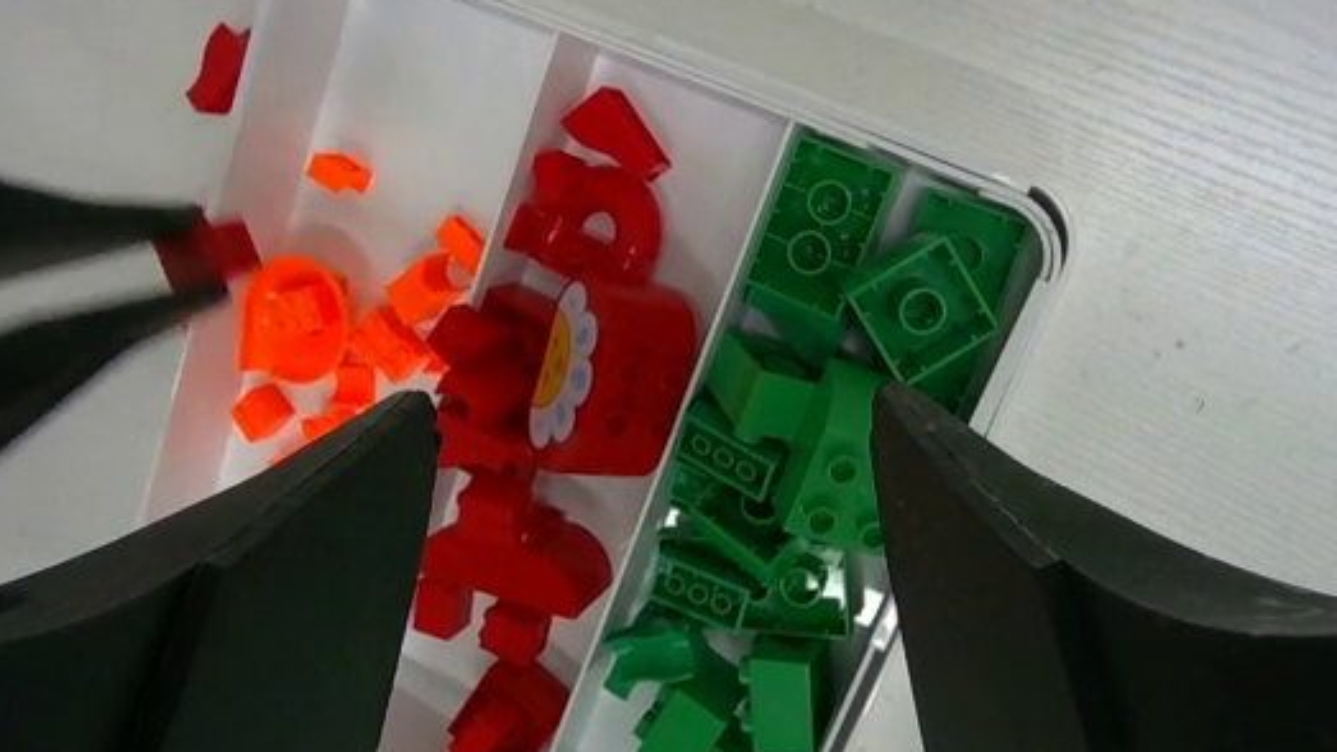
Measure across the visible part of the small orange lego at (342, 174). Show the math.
Physical span: about 2.1 cm
Edges: (311, 158), (365, 186)
Span in the image = sqrt((365 - 311)^2 + (186 - 158)^2) = 61 px
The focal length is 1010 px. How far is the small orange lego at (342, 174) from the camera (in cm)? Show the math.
Depth = focal length * physical span / span in the image = 1010 * 2.1 / 61 = 34.8 cm
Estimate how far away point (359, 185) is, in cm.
37.1
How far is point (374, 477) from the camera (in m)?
0.12
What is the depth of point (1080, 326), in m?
0.31
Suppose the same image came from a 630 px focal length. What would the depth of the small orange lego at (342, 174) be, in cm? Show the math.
Depth = focal length * physical span / span in the image = 630 * 2.1 / 61 = 21.7 cm
